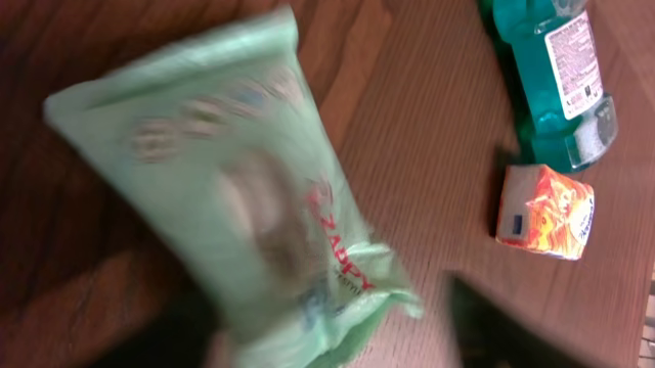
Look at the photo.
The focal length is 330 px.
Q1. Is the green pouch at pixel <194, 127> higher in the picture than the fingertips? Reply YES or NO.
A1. YES.

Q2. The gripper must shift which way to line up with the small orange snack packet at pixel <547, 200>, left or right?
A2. Right.

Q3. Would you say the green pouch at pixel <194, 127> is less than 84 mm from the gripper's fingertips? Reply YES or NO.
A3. YES.

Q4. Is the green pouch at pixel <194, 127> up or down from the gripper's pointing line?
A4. Up.

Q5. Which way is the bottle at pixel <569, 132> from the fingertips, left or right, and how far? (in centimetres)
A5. 15.8 cm right.

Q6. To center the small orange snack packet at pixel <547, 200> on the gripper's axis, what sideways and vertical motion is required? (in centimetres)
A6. 13.4 cm right / 2.1 cm down.

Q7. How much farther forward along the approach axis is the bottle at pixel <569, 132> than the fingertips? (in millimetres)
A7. 137 mm.

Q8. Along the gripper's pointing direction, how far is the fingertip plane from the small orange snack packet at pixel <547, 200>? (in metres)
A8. 0.105 m.

